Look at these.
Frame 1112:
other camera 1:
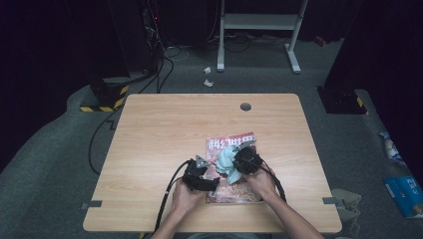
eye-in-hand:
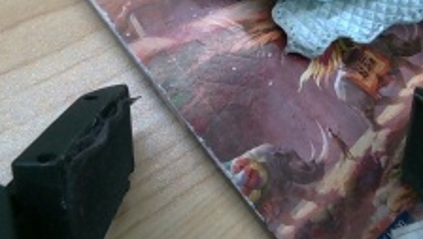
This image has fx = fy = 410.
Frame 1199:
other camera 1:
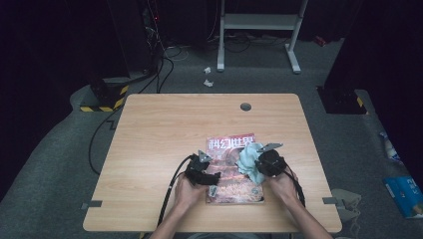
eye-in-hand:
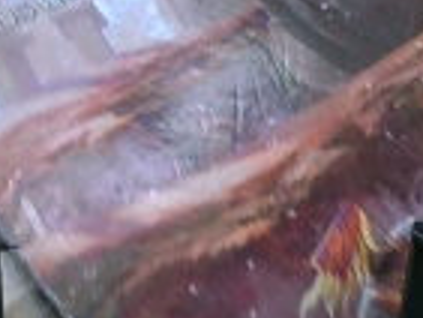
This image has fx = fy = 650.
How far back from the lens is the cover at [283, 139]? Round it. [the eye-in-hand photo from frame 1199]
12 cm

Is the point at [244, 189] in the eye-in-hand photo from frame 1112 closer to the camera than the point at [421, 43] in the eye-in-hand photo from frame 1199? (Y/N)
Y

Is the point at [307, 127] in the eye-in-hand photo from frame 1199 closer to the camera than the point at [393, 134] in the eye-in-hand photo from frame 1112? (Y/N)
N

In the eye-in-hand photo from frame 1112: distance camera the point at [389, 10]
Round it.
12 cm

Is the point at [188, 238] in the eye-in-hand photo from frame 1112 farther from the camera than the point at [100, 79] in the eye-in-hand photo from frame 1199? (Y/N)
N

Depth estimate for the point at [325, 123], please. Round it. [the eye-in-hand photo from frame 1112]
11 cm

